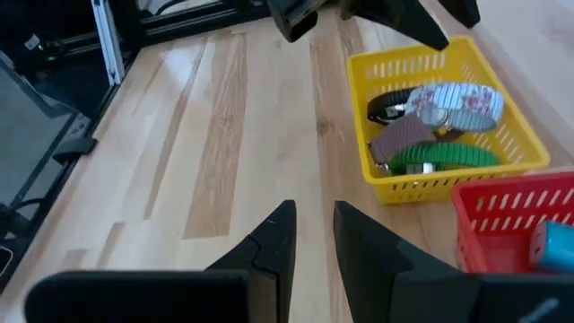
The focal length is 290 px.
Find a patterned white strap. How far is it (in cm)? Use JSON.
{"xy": [457, 106], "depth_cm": 20.1}
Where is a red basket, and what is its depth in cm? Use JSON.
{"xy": [503, 205], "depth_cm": 19.0}
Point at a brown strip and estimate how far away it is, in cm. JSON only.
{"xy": [212, 201], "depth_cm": 29.2}
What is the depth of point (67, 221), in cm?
32.1
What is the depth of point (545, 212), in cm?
19.0
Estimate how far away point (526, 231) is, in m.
0.20
